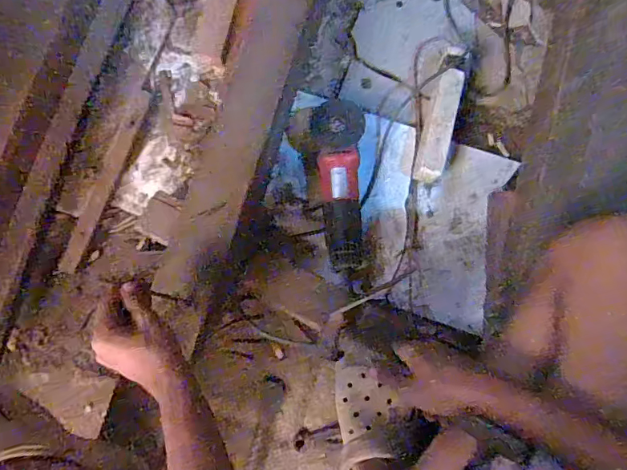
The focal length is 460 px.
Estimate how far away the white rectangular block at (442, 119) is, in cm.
76.8
